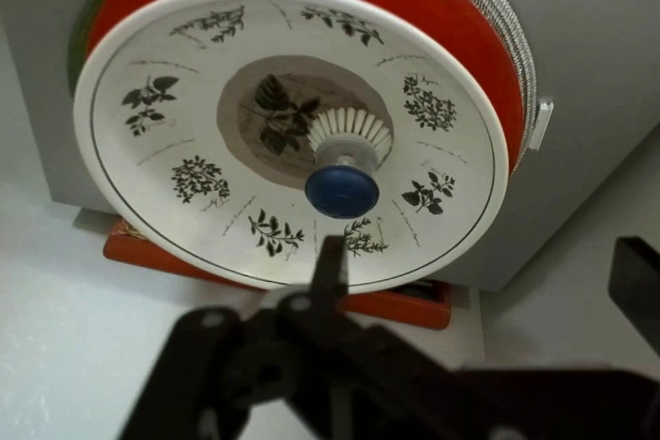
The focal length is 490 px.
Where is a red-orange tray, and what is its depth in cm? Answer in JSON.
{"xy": [401, 309], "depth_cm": 61.8}
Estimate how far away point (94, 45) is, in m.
0.377
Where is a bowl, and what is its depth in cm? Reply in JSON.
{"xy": [119, 177], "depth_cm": 40.6}
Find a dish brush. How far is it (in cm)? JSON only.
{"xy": [342, 191], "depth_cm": 38.5}
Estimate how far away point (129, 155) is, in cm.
40.8
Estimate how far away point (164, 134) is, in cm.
41.7
